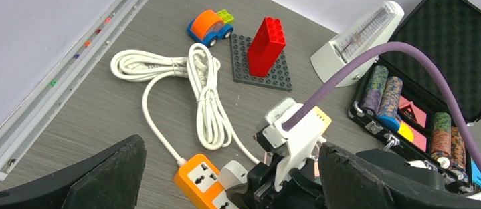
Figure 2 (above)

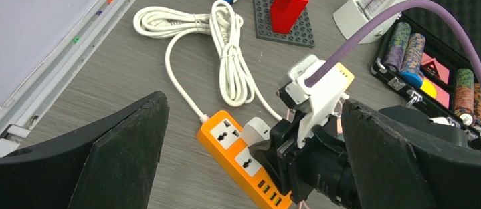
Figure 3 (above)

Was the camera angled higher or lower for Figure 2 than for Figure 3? Higher
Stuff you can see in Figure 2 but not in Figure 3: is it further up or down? Up
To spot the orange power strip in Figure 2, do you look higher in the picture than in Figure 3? No
